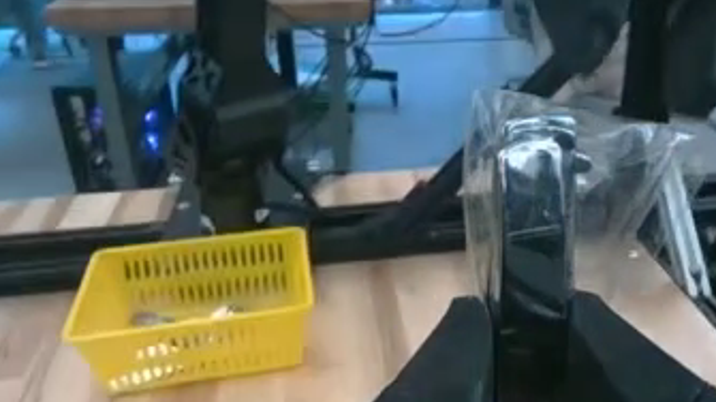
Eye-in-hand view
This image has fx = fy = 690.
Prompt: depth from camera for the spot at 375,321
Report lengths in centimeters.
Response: 53.6 cm or so.

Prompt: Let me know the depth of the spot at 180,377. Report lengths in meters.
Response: It's about 0.482 m away.

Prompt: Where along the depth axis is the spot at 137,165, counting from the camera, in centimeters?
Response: Approximately 205.9 cm.

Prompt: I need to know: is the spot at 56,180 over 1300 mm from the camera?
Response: Yes

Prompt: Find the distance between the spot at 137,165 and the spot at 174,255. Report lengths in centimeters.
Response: It comes to 158.6 cm.

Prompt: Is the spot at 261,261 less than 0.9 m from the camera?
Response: Yes

